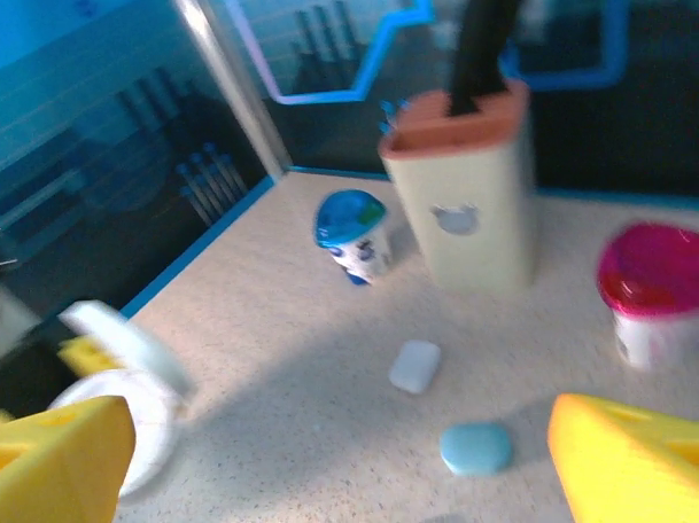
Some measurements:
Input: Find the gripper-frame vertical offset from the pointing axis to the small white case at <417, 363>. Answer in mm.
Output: Move the gripper 242 millimetres down.
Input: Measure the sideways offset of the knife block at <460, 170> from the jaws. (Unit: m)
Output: About 0.116 metres to the right, I think.
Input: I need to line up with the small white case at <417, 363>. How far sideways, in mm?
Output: Best guess: 85 millimetres to the right.
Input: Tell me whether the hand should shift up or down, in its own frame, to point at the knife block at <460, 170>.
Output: Shift down.
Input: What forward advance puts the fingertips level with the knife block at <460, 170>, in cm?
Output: About 34.2 centimetres along the axis.
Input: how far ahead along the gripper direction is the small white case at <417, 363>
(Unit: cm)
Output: 30.5 centimetres ahead.
